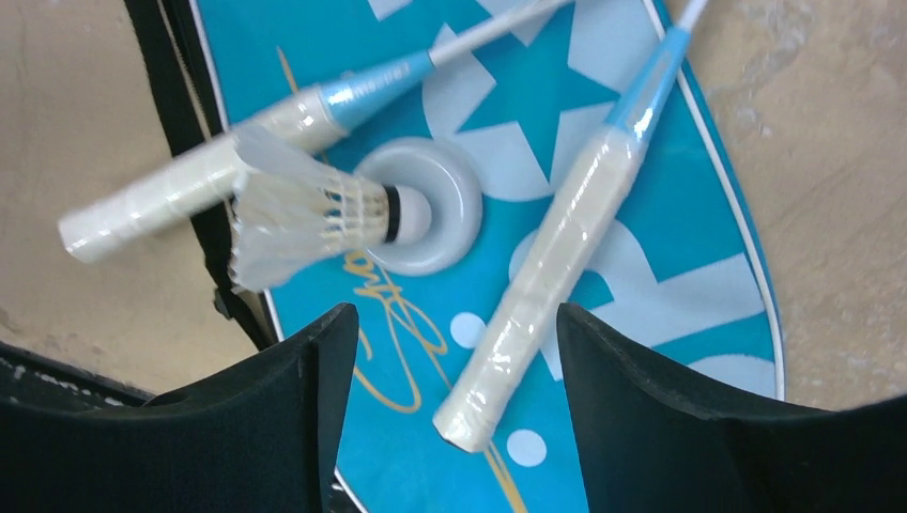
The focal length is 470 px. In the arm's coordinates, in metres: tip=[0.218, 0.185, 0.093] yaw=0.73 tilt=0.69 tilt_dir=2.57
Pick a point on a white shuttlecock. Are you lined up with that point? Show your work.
White shuttlecock: at (316, 213)
Going straight down, the gripper lands at: (494, 258)
Gap right in the image ≈ -0.061 m
Gap up in the image ≈ 0.028 m
Image right, in the arm's axes = (cos(yaw), sin(yaw)) = (cos(0.73), sin(0.73)) = (0.745, 0.667)
Image up, in the arm's axes = (-sin(yaw), cos(yaw)) = (-0.667, 0.745)
Move = gap right · image right + gap up · image up = -0.061 · (0.745, 0.667) + 0.028 · (-0.667, 0.745) = (-0.064, -0.020) m
Target = tip + move = (0.218, 0.185) + (-0.064, -0.020) = (0.154, 0.165) m
Distance to move = √((-0.064)² + (-0.020)²) = 0.067 m
Lined up (within 0.02 m)? 0.067 ≥ 0.02, so no
